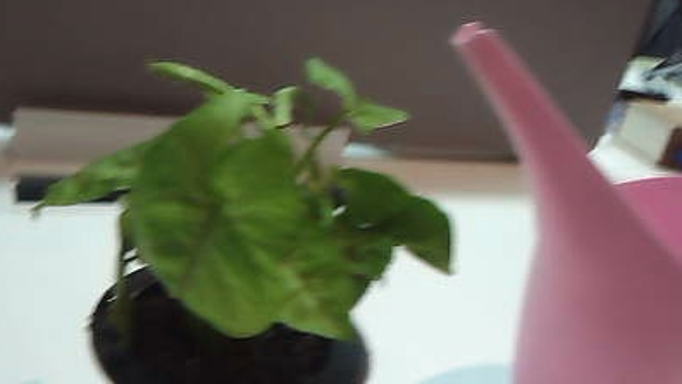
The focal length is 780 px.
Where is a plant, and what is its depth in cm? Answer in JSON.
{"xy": [260, 235], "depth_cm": 25.4}
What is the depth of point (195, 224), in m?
0.27
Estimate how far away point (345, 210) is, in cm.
34.0
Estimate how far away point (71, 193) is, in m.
0.32
